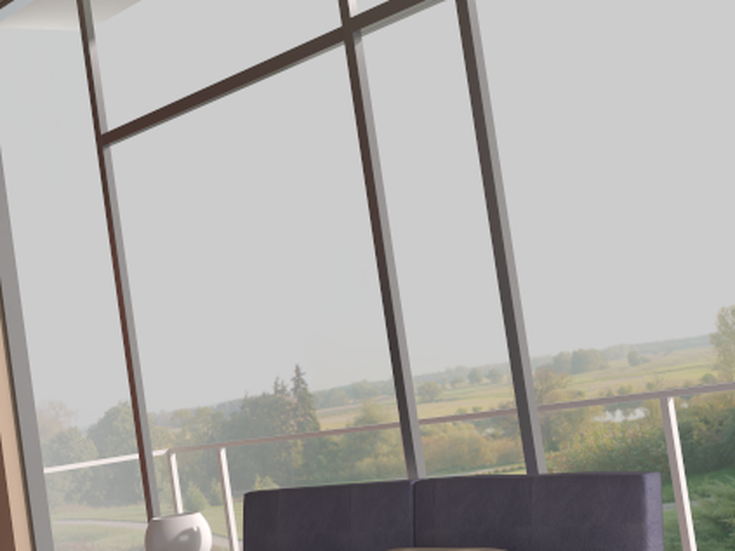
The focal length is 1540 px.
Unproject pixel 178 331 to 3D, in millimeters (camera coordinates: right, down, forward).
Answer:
(-2949, 867, 23912)

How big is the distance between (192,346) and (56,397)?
2254 millimetres

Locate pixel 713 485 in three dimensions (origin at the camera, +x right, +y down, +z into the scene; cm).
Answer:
(530, 323, 2368)

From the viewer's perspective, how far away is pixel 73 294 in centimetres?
2395

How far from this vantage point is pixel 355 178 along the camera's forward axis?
24.1 meters

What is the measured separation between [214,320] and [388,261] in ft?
62.8

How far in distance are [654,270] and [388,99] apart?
16.1 ft

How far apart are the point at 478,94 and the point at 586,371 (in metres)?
19.5

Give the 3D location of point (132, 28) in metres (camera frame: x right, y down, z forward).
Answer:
(-3.69, -3.88, 24.26)

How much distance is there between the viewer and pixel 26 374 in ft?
23.0

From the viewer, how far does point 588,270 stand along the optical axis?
78.6 ft

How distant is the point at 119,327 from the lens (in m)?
23.9

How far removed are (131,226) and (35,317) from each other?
80.8 inches

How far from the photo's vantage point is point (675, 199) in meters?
24.0

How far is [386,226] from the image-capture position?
497 cm

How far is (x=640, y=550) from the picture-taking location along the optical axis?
362 cm

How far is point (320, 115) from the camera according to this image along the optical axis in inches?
950

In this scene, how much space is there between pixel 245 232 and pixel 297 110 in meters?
2.07
